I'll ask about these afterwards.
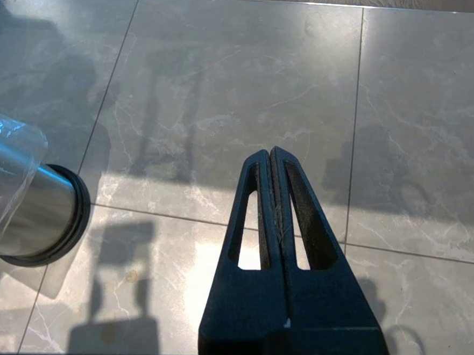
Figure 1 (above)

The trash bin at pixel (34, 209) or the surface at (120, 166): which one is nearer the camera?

The trash bin at pixel (34, 209).

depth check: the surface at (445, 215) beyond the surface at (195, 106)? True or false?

False.

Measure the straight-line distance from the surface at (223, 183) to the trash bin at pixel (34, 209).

35.1cm.

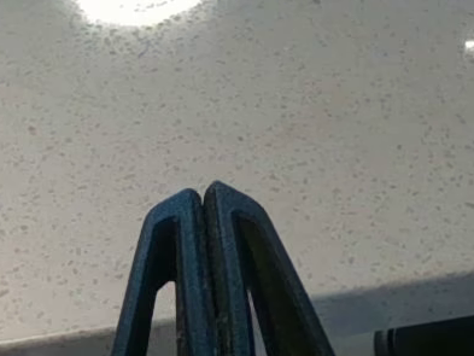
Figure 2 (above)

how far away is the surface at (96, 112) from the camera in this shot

44.6cm.

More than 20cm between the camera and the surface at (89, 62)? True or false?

True.

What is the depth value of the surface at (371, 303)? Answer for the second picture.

36.3cm.

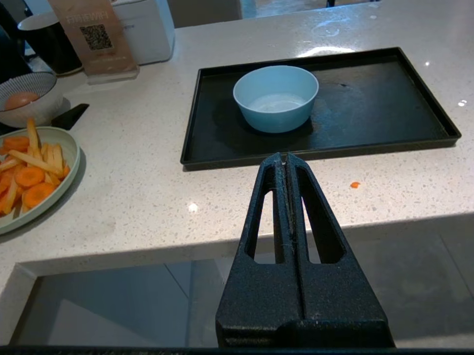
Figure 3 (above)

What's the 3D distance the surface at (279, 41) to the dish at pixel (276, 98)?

21.3cm.

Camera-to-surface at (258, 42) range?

65.6cm.

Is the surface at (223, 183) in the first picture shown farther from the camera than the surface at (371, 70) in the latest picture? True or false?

True.

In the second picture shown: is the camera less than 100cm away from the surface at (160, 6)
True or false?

True.

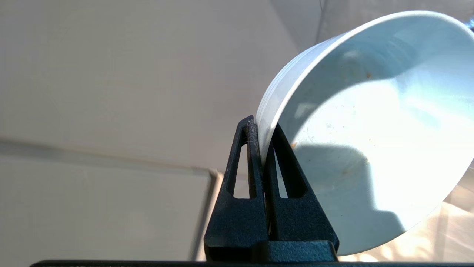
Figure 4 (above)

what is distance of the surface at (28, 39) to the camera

12.9cm.

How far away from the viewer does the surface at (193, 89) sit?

25.3cm.

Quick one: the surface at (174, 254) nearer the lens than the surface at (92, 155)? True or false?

False.

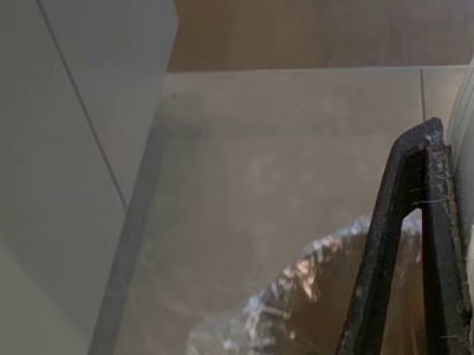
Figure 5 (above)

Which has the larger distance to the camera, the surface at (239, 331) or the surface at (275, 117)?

The surface at (275, 117).

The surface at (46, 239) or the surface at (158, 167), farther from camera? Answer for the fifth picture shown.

The surface at (158, 167).

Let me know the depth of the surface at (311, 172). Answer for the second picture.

40.8cm.

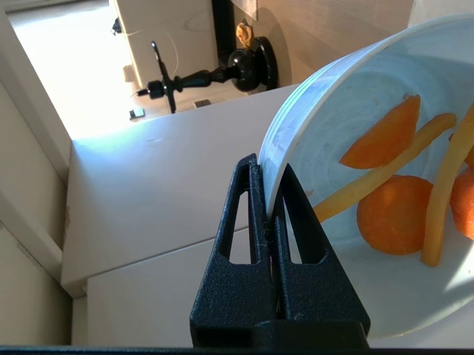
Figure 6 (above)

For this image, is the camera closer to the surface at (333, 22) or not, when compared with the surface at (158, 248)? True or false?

False.

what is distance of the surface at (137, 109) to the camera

171.8cm.

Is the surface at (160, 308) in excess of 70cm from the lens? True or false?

False.

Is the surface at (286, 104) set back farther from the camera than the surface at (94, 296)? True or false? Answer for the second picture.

True.

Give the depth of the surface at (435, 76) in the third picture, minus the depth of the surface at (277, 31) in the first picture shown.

-34.4cm.

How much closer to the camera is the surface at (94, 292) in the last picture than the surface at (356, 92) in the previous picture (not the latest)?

71.7cm.

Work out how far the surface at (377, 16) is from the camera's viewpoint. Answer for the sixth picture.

84.2cm.

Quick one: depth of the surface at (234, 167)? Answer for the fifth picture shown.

105.4cm.

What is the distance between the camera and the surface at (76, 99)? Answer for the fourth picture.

15.6cm.

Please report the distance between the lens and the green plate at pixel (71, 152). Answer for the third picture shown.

47.3cm.

